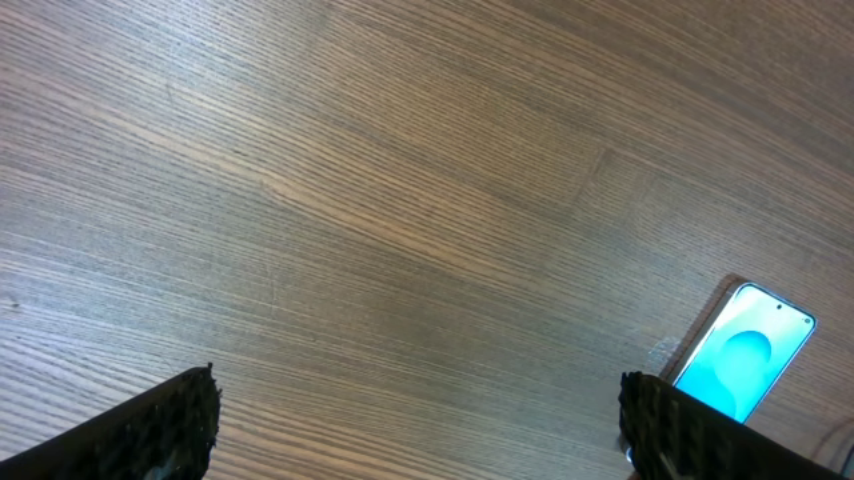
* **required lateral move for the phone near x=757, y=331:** Right
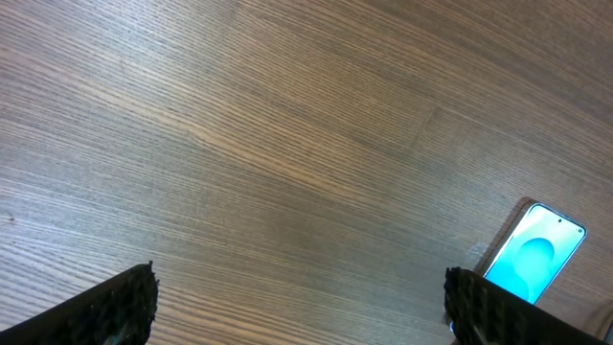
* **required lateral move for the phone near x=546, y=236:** Right
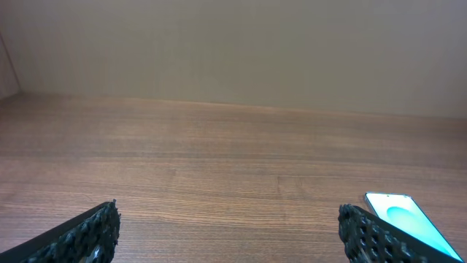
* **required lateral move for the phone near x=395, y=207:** Right
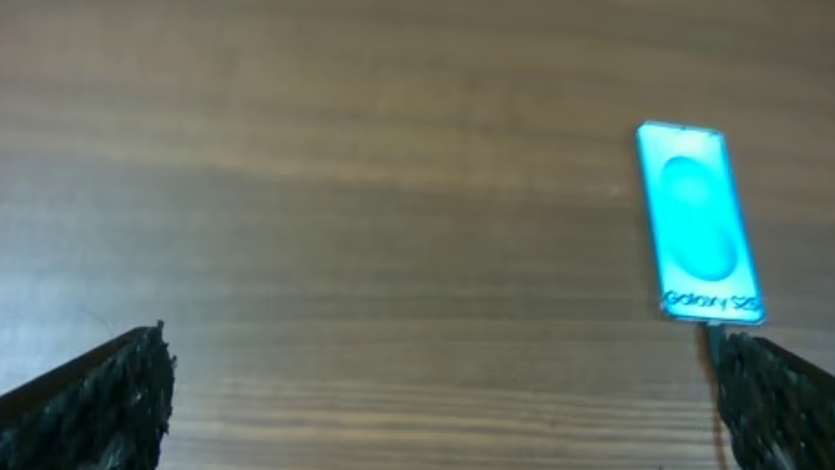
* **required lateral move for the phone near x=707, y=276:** Right
